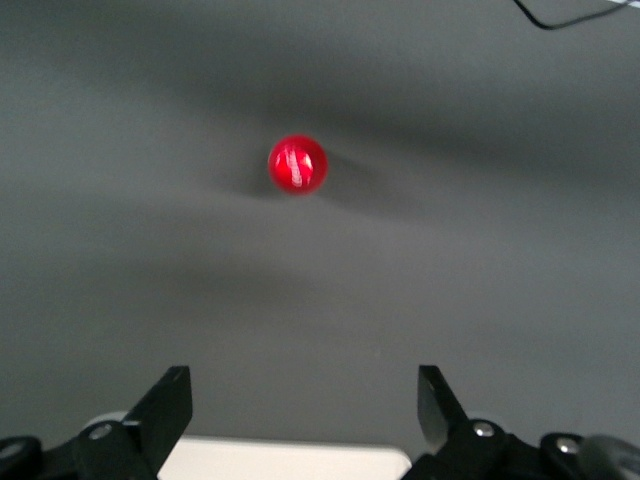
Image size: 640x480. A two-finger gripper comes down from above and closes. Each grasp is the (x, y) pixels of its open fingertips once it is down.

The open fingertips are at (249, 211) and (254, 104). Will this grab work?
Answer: No

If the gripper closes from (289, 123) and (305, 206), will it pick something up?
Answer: Yes

